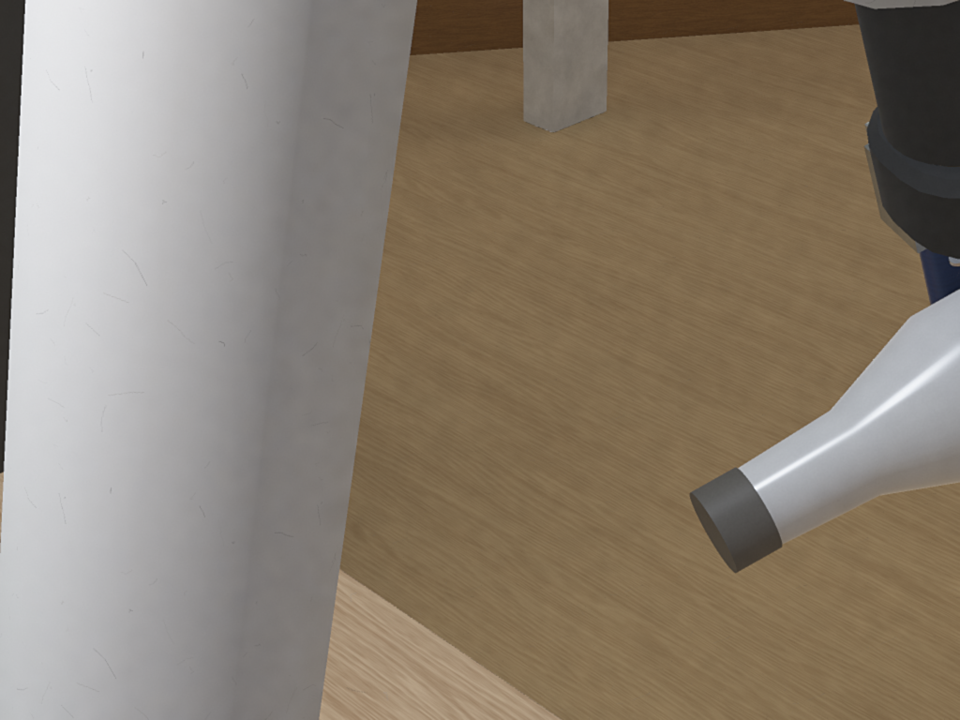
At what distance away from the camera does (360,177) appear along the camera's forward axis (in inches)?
13.42

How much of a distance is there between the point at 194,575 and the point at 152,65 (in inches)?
4.22

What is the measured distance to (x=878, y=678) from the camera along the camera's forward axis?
215.2 centimetres

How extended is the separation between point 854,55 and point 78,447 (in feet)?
12.57

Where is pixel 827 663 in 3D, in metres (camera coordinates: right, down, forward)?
(0.435, 0.380, 2.178)

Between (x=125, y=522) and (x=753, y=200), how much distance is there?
306.6 centimetres

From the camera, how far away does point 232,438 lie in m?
0.35

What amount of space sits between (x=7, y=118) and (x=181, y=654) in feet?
5.76

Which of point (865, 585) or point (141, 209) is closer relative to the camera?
point (141, 209)

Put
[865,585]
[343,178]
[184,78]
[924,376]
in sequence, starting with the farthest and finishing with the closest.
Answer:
[865,585]
[924,376]
[343,178]
[184,78]

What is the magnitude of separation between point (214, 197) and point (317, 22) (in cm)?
3.8

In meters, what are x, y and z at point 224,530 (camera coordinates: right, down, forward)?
(-0.052, 0.035, 0.357)

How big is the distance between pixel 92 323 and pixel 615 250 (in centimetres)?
285.5

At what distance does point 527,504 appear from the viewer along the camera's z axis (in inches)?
97.87

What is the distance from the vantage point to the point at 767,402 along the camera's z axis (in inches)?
106.69

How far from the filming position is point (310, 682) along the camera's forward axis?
39.8 centimetres

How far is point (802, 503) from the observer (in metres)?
0.56

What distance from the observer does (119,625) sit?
1.194ft

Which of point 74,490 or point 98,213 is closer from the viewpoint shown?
point 98,213

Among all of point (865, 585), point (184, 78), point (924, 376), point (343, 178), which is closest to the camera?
point (184, 78)

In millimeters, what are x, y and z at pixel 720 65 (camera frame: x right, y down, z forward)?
(548, -672, 3960)

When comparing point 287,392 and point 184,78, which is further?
point 287,392

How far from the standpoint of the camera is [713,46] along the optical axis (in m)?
4.06
